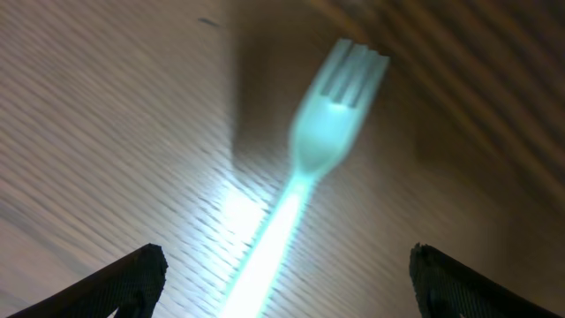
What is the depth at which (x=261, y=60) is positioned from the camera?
12.8 centimetres

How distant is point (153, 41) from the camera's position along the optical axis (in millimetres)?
130

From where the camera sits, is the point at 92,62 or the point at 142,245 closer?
the point at 92,62

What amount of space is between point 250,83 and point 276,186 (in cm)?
5.1

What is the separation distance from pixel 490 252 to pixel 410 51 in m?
0.107

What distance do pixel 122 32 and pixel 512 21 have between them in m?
0.167

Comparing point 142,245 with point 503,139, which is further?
point 142,245

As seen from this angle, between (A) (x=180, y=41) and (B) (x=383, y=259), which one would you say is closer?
(A) (x=180, y=41)

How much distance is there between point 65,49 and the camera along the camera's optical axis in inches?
5.27

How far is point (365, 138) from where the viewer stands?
0.437ft

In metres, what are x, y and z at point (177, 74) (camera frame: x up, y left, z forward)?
(0.039, 0.050, 0.133)

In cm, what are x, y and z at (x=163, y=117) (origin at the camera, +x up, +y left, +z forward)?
(2.1, 5.9, 13.9)

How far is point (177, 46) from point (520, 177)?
0.554 ft

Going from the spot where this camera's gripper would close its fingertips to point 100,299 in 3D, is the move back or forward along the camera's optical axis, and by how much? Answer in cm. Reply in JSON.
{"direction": "back", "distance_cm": 2.7}

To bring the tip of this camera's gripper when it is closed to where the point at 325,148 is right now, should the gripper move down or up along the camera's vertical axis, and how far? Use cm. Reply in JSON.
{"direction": "up", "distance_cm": 3.9}

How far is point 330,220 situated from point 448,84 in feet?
0.271

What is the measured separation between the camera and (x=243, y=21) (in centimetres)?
12.4

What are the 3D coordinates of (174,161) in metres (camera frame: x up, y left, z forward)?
(-0.001, 0.056, 0.144)

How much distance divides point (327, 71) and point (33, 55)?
140 millimetres

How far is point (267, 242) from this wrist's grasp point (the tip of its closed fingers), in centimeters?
5.3

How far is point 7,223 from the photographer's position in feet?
0.536

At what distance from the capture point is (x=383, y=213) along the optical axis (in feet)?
0.466

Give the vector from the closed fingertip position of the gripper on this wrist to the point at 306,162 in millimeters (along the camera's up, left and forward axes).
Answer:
(32, -11, 39)

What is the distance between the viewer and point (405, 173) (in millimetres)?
136

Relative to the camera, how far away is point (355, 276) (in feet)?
0.502
